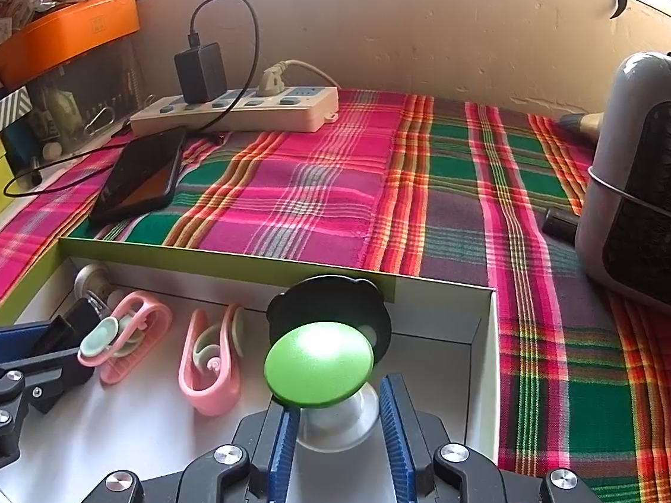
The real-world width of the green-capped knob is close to 31 mm.
